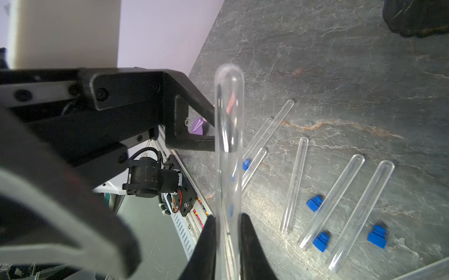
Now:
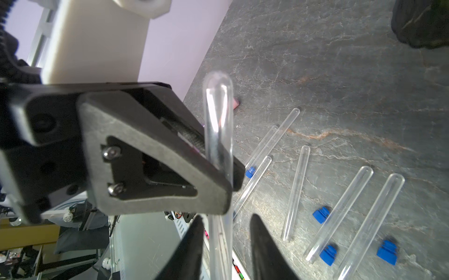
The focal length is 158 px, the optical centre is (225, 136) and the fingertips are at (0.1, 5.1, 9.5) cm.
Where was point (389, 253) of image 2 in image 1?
[379, 237]
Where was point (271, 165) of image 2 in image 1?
[266, 156]
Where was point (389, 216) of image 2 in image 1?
[379, 202]
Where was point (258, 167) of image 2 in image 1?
[253, 159]
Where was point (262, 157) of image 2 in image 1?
[257, 149]
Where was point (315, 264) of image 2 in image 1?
[309, 251]
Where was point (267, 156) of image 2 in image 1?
[262, 148]
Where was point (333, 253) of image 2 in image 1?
[326, 240]
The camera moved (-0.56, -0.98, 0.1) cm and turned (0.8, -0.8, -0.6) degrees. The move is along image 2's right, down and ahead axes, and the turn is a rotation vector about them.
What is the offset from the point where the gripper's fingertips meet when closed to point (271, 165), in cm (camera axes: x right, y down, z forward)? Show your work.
Same point in image 1: (266, 156)
Lens distortion: small
With the camera's turn undone = (266, 156) rotated by (-0.8, 0.8, 0.6) degrees = (268, 159)
Disparity in y = 159 − 165 = -6 px, too small to triangulate
Depth ≈ 31.1 cm
Right of the camera ≈ 9.1 cm
Down from the camera ≈ 5.3 cm
From the fingertips = (right, down, depth) − fingertips = (9.1, 5.3, 31.1) − (0.1, 5.1, 9.5) = (9.0, 0.2, 21.6) cm
Would closing now pinch that exact spot? no
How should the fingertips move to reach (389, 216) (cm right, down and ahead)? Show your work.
Same point in image 1: (379, 202)
Lens distortion: small
With the camera's turn undone = (379, 202) rotated by (-0.8, 0.8, 0.6) degrees = (384, 207)
Disparity in y = 207 − 216 = -9 px, too small to triangulate
Depth ≈ 19.4 cm
Right of the camera ≈ 20.2 cm
Down from the camera ≈ 9.3 cm
From the fingertips = (right, down, depth) − fingertips = (20.2, 9.3, 19.4) − (0.1, 5.1, 9.5) = (20.1, 4.2, 9.9) cm
Would closing now pinch that exact spot? no
